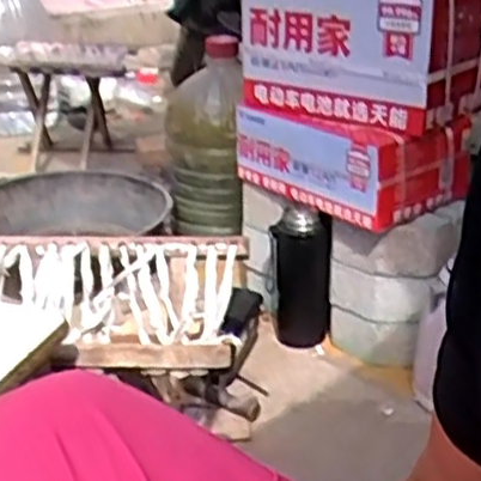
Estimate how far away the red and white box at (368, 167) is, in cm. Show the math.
Edge pixels: (238, 164), (470, 173)
Real span ≈ 35.2 cm
Span in the image = √((470 − 238)² + (173 − 164)²) = 232 px
Focal length ≈ 810 px
Depth = focal length × real span / span in the image = 810 × 35.2 / 232 = 122.9 cm
